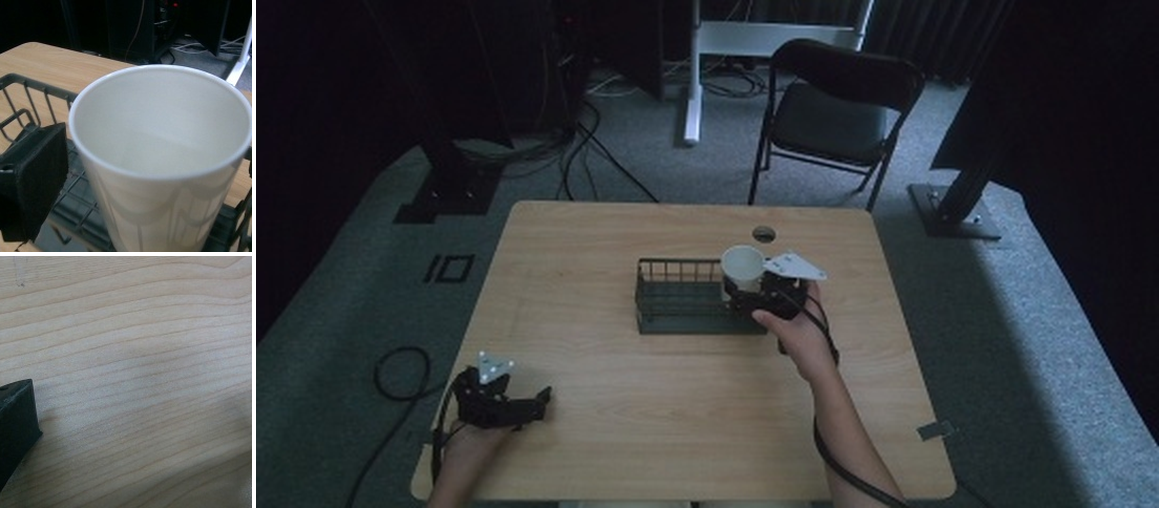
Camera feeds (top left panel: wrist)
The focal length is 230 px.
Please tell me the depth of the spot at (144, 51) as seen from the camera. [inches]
The camera is 59.8 inches from the spot at (144, 51).
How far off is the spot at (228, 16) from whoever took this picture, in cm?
Depth: 176.5 centimetres.
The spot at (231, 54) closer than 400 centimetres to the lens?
Yes
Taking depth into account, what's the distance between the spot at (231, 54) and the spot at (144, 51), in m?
approx 0.786 metres
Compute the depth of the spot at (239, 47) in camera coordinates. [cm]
I'd say 178.7 centimetres.
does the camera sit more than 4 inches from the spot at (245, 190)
Yes
